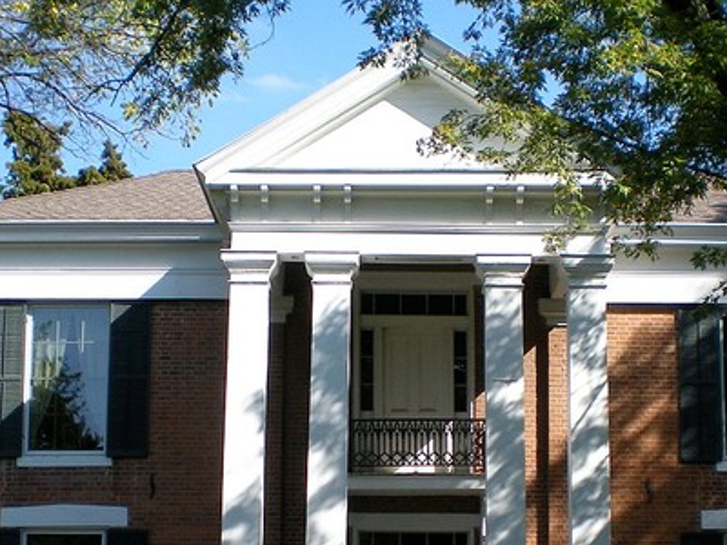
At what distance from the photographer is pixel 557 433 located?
18470 mm

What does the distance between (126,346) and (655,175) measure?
960cm

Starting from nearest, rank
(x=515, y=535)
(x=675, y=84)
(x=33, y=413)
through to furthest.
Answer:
(x=675, y=84)
(x=515, y=535)
(x=33, y=413)

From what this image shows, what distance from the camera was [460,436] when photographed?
711 inches

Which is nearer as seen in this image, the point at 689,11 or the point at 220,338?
the point at 689,11

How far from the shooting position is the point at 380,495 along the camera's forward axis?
18191mm

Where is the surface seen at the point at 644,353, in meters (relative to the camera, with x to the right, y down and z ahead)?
(3.73, 1.07, 18.44)

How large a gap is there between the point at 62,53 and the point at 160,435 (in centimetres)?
725

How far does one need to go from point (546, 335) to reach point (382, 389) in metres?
2.33

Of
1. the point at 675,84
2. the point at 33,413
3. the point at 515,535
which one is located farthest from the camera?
the point at 33,413

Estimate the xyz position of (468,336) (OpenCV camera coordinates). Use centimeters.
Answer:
(142, 88, 1896)

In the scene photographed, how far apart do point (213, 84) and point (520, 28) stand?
2652mm

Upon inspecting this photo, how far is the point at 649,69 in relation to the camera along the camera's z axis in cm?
1078

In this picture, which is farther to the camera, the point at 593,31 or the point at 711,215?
the point at 711,215

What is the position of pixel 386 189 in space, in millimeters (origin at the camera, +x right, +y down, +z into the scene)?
(274, -982, 16773)

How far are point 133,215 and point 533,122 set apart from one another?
9097mm

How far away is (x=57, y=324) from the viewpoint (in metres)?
19.0

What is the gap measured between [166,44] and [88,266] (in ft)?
24.7

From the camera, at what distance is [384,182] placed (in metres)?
16.7

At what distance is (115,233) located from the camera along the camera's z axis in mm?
18745

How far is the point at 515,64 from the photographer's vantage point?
11843mm

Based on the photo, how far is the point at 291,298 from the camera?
1884 centimetres
